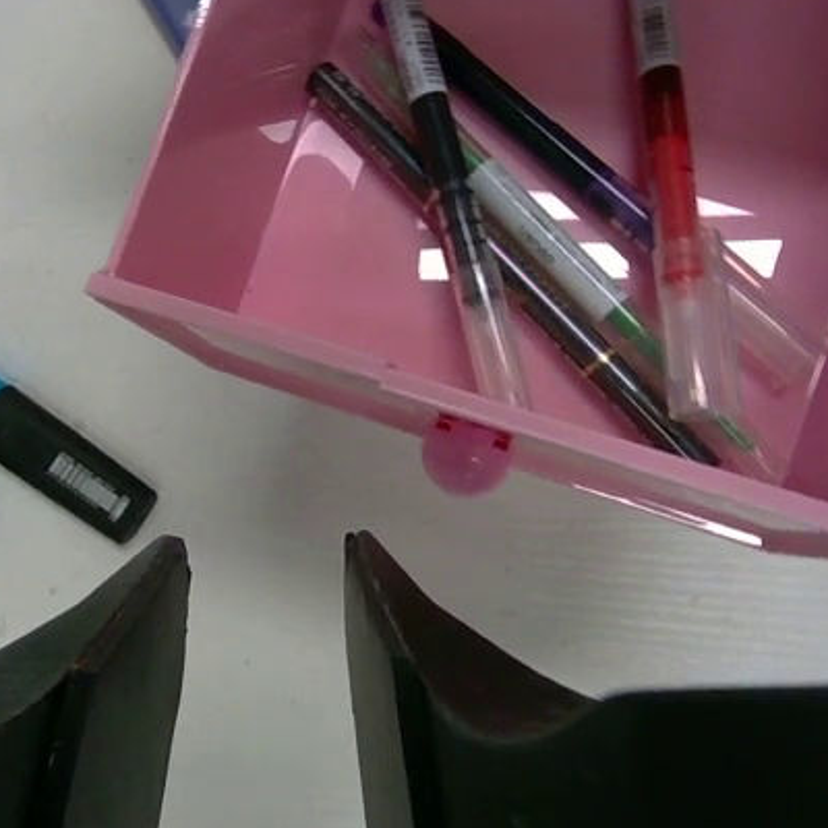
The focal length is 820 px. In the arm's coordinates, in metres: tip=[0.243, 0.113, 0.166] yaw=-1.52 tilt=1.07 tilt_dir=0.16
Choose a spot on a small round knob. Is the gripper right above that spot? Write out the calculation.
Small round knob: at (466, 454)
Spot straight below the gripper: (366, 573)
Gap right in the picture ≈ 0.037 m
Gap up in the picture ≈ 0.019 m
Picture right, in the arm's axes = (cos(yaw), sin(yaw)) = (cos(-1.52), sin(-1.52)) = (0.051, -0.999)
Picture up, in the arm's axes = (-sin(yaw), cos(yaw)) = (0.999, 0.051)
Move = gap right × picture right + gap up × picture up = 0.037 × (0.051, -0.999) + 0.019 × (0.999, 0.051) = (0.021, -0.036) m
Target = tip + move = (0.243, 0.113) + (0.021, -0.036) = (0.264, 0.077) m
Distance to move = √(0.021² + (-0.036)²) = 0.042 m
Lined up (within 0.02 m)? 0.042 ≥ 0.02, so no
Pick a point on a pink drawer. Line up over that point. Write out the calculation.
Pink drawer: at (249, 232)
Spot straight below the gripper: (366, 573)
Gap right in the picture ≈ -0.014 m
Gap up in the picture ≈ 0.082 m
Picture right, in the arm's axes = (cos(yaw), sin(yaw)) = (cos(-1.52), sin(-1.52)) = (0.051, -0.999)
Picture up, in the arm's axes = (-sin(yaw), cos(yaw)) = (0.999, 0.051)
Move = gap right × picture right + gap up × picture up = -0.014 × (0.051, -0.999) + 0.082 × (0.999, 0.051) = (0.081, 0.018) m
Target = tip + move = (0.243, 0.113) + (0.081, 0.018) = (0.324, 0.131) m
Distance to move = √(0.081² + 0.018²) = 0.083 m
Lined up before the move (within 0.02 m)? 0.083 ≥ 0.02, so no
